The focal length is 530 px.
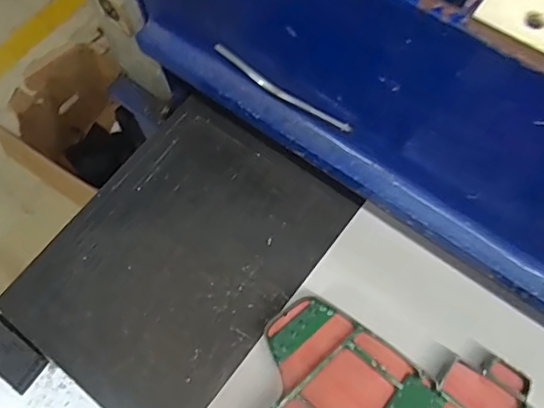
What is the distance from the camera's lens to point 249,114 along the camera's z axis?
0.505 m

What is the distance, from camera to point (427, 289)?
1.881 feet

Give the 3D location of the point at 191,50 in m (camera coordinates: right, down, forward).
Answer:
(-0.080, -0.153, 0.524)

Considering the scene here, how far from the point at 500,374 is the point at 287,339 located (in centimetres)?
20.3

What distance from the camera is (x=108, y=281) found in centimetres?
59.1

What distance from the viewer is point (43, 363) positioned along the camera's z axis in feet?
1.898

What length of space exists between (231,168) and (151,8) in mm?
200

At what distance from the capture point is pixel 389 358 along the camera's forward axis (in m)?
0.511

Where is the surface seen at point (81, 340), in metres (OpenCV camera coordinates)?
(-0.206, 0.148, 0.568)

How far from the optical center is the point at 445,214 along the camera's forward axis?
0.447 metres

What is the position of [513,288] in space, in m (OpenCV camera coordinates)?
(0.198, 0.069, 0.433)

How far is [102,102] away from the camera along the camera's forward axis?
188.4 cm

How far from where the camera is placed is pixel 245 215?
1.984ft

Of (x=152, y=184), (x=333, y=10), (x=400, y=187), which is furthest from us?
(x=152, y=184)

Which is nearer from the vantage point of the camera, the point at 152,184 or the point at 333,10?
the point at 333,10

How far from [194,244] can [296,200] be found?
0.126m

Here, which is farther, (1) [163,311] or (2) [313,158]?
(1) [163,311]

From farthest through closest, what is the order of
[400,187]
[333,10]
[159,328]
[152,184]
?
[152,184]
[159,328]
[400,187]
[333,10]

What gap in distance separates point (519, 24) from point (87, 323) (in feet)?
1.635

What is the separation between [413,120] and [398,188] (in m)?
0.085

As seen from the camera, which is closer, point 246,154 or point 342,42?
point 342,42

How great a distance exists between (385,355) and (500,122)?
10.45 inches

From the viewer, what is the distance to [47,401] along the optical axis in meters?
0.567
